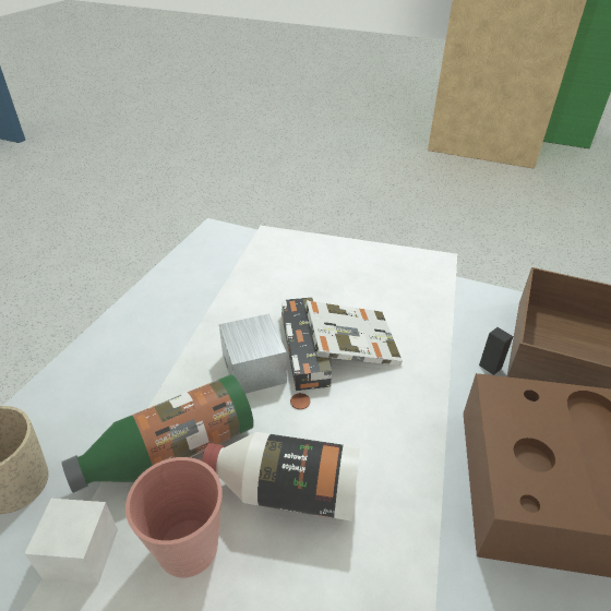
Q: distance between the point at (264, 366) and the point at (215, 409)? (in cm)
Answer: 8.7
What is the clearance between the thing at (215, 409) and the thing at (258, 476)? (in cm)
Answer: 0.7
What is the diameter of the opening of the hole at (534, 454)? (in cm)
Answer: 3.4
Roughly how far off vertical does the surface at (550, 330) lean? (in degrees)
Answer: 90
